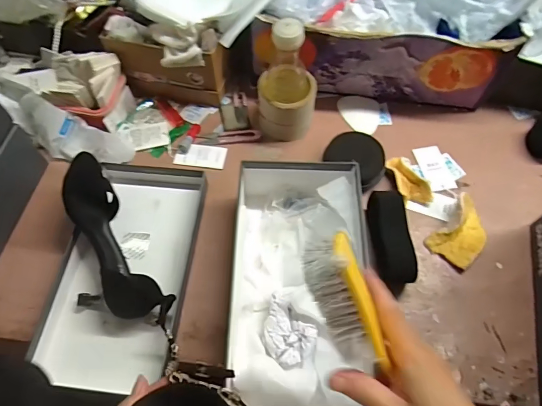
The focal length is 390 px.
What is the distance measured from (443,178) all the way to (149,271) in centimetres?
45.4

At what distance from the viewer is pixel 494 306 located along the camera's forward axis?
507mm

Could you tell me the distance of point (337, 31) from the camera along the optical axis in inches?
22.13

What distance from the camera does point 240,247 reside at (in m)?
0.481

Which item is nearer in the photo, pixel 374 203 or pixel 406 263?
pixel 406 263

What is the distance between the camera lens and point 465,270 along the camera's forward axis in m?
0.526

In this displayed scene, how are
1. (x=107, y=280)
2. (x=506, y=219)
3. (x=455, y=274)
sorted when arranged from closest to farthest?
(x=107, y=280), (x=455, y=274), (x=506, y=219)

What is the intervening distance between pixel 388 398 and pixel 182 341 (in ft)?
0.926

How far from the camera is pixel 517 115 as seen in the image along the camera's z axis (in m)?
0.646

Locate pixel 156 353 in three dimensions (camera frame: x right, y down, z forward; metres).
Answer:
(-0.138, 0.181, 0.463)

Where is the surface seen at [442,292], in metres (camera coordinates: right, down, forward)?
(0.227, 0.118, 0.520)

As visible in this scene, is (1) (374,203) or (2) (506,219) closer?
(1) (374,203)

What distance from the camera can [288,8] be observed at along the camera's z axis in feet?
1.831

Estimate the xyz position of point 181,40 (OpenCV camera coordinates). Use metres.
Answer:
(-0.129, -0.235, 0.559)

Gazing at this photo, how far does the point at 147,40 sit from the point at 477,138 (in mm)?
577

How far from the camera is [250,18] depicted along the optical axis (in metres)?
0.555

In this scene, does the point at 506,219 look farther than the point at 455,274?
Yes

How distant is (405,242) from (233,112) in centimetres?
35.0

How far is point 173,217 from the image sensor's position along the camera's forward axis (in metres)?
0.570

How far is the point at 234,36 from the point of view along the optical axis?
1.834 feet

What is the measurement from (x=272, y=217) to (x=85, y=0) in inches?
18.55

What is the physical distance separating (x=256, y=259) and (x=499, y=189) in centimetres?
40.6

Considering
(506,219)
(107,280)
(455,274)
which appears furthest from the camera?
(506,219)
